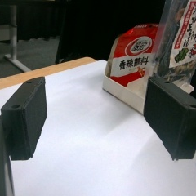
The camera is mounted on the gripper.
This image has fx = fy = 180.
* **the spot at x=33, y=10 distance from lens:** 223 cm
* **lens-to-tray at x=124, y=95 distance:** 52 cm
* **closer one (the red packet at x=130, y=55, the bag at x=188, y=33):** the bag
* **the spot at x=28, y=11 depth:** 218 cm
* **viewer distance to the spot at x=25, y=46:** 228 cm
* **distance from the bag at x=188, y=33 to the tray at x=124, y=95:** 23 cm
* **camera range to the spot at x=46, y=181:** 28 cm
